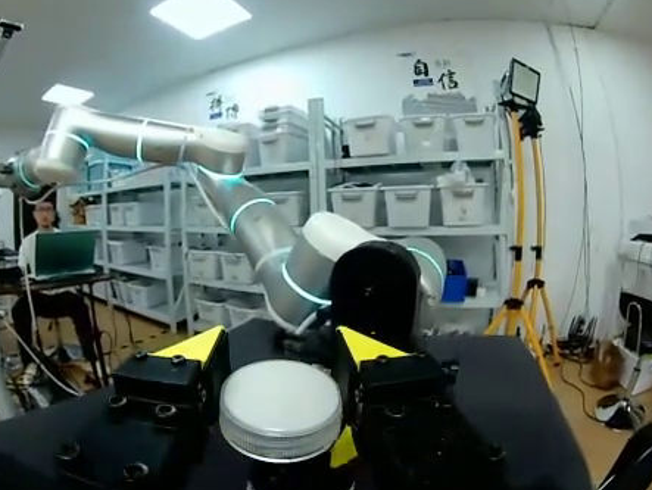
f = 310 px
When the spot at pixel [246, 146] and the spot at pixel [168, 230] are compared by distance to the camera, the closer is the spot at pixel [246, 146].
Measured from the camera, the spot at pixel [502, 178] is 1.71 meters away.
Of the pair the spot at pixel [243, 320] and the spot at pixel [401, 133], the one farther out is the spot at pixel [243, 320].
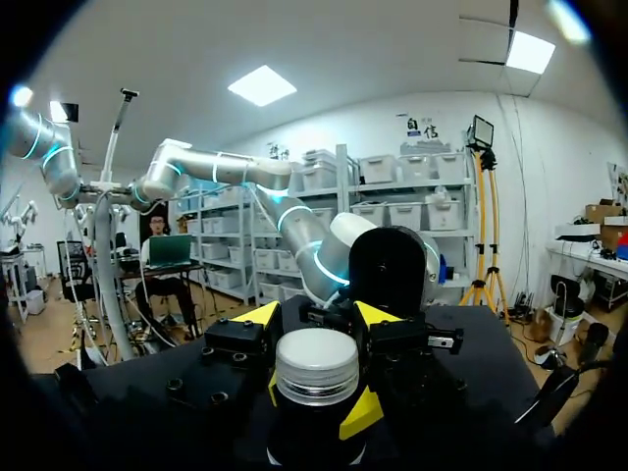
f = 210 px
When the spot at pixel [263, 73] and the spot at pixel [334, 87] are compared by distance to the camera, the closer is the spot at pixel [263, 73].
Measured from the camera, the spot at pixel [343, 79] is 1.85 meters away.
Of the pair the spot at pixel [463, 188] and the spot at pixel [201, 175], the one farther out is the spot at pixel [463, 188].
